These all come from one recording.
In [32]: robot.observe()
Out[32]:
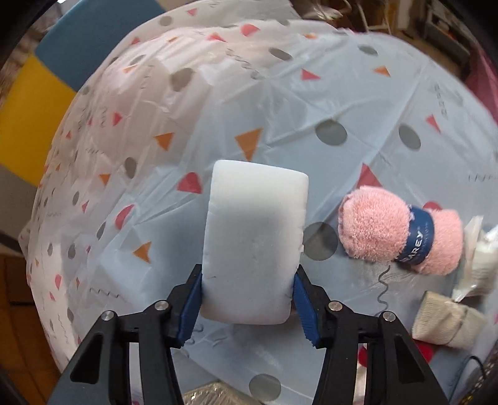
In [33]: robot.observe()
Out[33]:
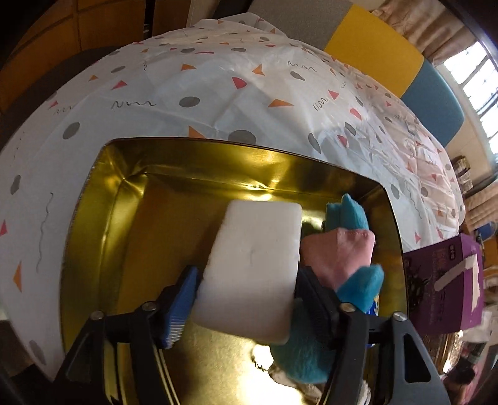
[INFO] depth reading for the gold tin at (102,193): 12 cm
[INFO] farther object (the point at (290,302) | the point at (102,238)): the point at (102,238)
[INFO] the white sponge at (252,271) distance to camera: 11 cm
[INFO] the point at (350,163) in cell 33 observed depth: 25 cm
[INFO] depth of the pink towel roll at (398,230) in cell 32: 10 cm
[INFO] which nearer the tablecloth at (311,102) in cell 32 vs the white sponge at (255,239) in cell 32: the white sponge
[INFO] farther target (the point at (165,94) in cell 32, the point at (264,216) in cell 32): the point at (165,94) in cell 32
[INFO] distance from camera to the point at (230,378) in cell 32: 13 cm
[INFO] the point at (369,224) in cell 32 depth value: 10 cm
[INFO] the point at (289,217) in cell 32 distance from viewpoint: 11 cm
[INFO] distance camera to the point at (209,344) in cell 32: 15 cm
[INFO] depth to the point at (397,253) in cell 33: 15 cm
